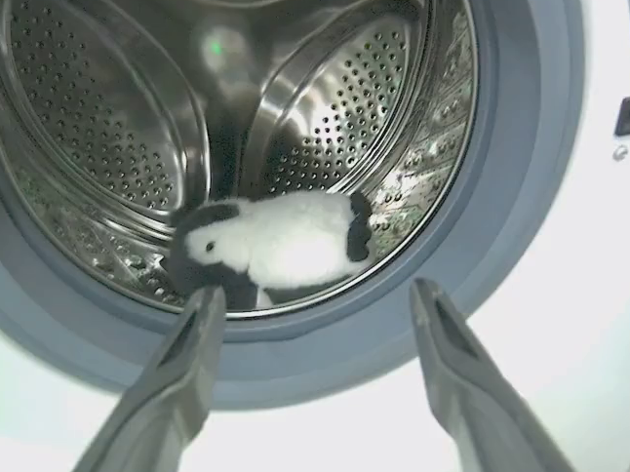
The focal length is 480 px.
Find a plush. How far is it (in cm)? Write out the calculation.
Location: (271, 248)
Edges: (164, 262), (368, 240)
Span in pixels = sqrt((368 - 164)**2 + (262 - 240)**2) = 205 px
True span ~ 20.6 cm
Distance from the camera = focal length * true span / span in pixels = 480 * 20.6 / 205 = 48.2 cm
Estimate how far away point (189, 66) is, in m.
0.55
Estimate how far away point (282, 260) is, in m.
0.46
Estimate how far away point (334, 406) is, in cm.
34.3
